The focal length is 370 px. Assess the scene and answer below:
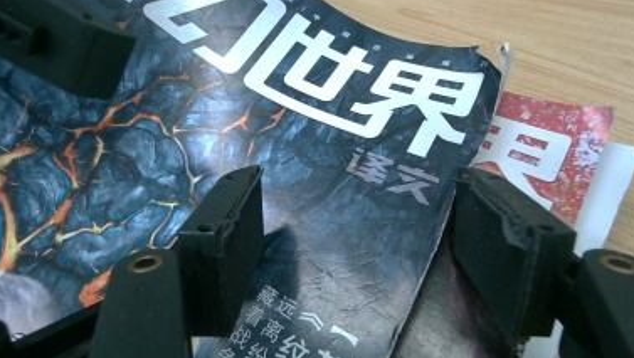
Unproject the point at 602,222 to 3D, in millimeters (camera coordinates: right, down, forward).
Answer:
(80, 12, 100)

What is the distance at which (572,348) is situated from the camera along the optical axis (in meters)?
0.06

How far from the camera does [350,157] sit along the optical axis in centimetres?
13.1

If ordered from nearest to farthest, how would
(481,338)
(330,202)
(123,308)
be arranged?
(123,308) < (481,338) < (330,202)

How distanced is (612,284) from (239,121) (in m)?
0.12

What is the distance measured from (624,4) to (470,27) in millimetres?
80

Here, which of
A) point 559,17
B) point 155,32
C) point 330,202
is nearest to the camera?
point 330,202

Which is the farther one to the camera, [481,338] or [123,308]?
[481,338]

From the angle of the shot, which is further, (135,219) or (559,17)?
(559,17)

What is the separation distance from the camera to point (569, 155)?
0.11 metres

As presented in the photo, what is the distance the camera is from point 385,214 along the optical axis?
0.12 metres

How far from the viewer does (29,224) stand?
129 millimetres

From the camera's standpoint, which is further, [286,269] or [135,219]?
[135,219]

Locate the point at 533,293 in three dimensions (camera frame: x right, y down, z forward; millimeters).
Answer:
(39, 20, 64)

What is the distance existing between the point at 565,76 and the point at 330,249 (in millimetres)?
136

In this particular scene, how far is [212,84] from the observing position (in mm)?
150

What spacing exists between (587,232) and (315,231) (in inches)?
3.07

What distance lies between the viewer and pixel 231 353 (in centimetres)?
9.5

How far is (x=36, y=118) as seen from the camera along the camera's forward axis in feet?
0.46

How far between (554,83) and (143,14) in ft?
0.60

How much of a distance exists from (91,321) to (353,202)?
0.08 metres

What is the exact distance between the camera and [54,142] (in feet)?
0.45

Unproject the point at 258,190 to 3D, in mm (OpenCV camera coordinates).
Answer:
(-15, 3, 97)
